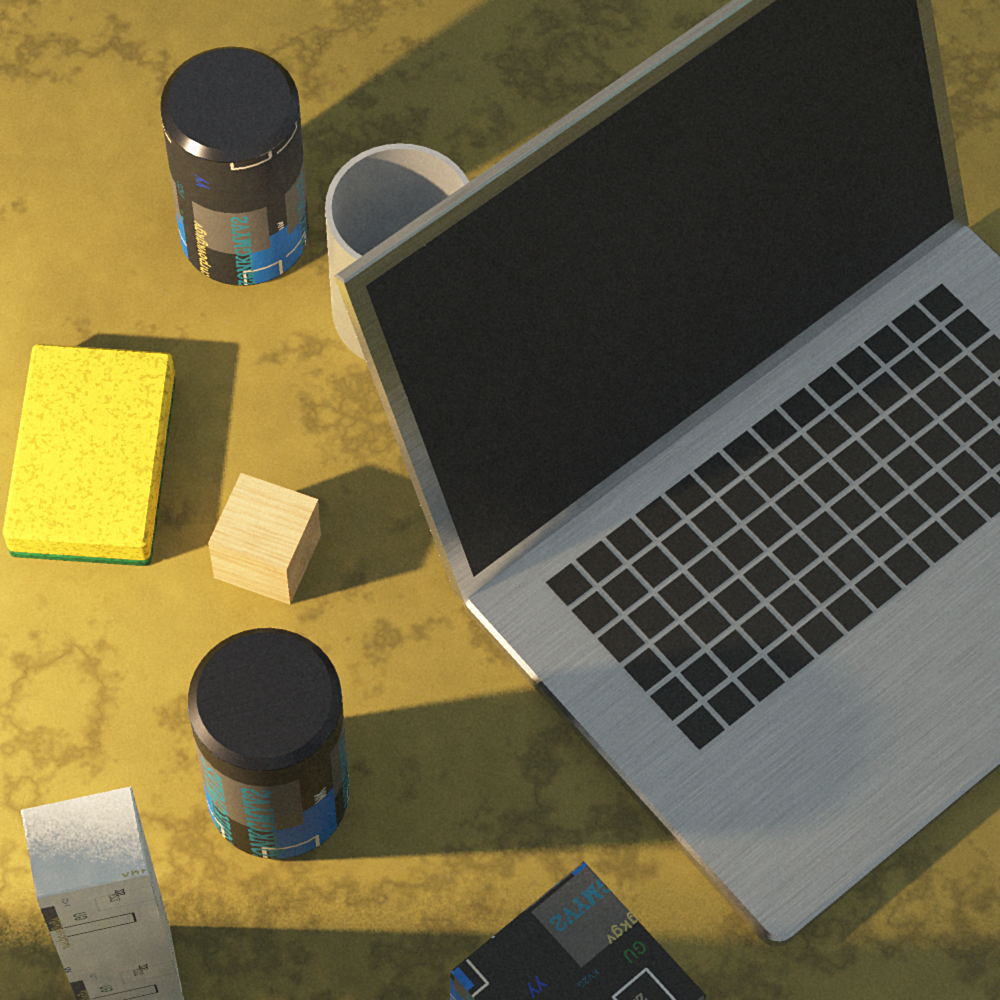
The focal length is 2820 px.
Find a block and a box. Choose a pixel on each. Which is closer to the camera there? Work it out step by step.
Block: pixel (265, 538), depth ≈ 133.1 cm
Box: pixel (102, 897), depth ≈ 112.1 cm
Comparison: 112.1 < 133.1
Answer: box
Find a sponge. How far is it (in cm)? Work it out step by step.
Pixel: (90, 455)
Opposite edges: (75, 561), (103, 348)
Span in pixels = √((103 − 75)² + (561 − 348)²) = 215 px
True span ≈ 10.9 cm
Depth = focal length × true span / span in pixels = 2820 × 10.9 / 215 = 143.0 cm
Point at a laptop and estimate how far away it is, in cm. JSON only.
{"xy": [726, 438], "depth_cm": 139.1}
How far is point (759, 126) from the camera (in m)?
1.32
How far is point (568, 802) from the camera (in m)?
1.32
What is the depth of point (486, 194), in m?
1.24
